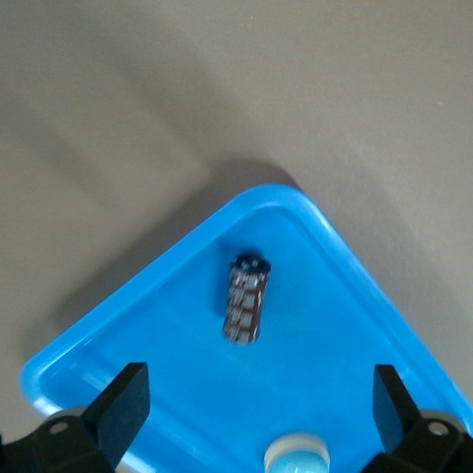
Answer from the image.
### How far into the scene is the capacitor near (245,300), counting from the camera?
268 millimeters.

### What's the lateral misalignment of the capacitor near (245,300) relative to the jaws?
17 millimeters to the left.

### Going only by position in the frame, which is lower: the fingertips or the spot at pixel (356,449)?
The spot at pixel (356,449).

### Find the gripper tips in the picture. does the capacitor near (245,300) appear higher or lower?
Higher.

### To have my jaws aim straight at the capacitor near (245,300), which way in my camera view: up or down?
Up.

